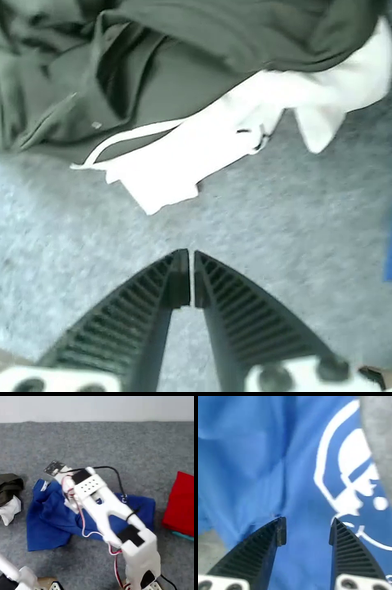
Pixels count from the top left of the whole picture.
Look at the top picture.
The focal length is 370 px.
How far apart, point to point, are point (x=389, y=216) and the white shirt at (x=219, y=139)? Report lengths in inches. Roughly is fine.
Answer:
5 inches.
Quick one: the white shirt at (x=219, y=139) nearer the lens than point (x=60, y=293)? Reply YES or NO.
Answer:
YES.
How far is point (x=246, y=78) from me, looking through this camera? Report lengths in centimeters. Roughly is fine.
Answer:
20 centimeters.
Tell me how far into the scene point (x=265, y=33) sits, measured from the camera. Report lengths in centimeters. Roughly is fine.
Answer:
18 centimeters.
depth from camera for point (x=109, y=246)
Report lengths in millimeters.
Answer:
281 millimeters.
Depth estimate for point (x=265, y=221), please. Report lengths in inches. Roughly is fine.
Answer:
10 inches.
